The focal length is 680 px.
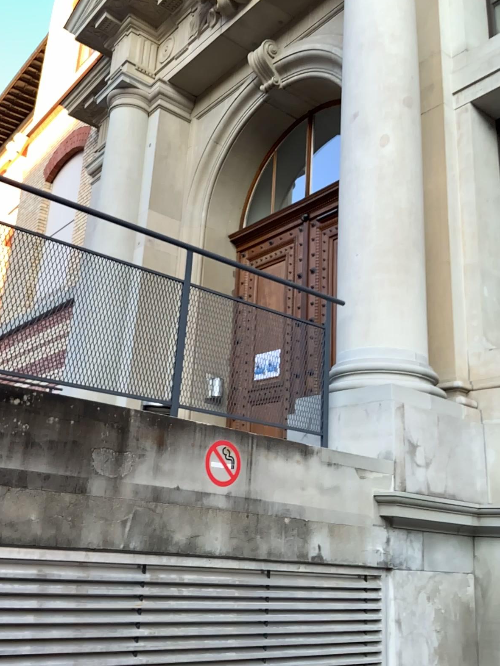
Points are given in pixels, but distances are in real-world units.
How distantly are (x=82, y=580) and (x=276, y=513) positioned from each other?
3.21 ft

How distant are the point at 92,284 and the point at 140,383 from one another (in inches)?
20.9

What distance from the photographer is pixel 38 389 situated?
8.25 ft

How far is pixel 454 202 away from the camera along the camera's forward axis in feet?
16.2

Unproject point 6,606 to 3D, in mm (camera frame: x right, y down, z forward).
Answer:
(-832, 932, 2333)

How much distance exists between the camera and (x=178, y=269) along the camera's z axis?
3577mm

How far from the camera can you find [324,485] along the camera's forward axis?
340 cm

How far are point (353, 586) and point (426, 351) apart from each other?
5.32ft

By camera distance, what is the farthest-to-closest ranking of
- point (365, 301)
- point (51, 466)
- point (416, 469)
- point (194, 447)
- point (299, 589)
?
point (365, 301)
point (416, 469)
point (299, 589)
point (194, 447)
point (51, 466)

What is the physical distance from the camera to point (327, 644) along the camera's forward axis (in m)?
3.26

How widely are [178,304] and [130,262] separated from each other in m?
0.34

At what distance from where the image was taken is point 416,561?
12.3 ft

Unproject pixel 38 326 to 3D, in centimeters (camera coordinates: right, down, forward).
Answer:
(-95, -3, 303)

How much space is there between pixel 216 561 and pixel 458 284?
8.95 ft

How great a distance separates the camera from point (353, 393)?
4.06 meters

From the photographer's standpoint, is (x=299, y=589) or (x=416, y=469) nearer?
(x=299, y=589)

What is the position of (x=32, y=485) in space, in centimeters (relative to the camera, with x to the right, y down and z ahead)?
(-79, 55, 245)

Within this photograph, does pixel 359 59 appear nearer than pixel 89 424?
No

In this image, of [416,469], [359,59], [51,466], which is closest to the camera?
[51,466]

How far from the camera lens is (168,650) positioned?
2.73 metres

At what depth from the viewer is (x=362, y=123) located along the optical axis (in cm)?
481

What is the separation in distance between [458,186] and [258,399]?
238cm

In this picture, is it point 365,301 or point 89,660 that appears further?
point 365,301
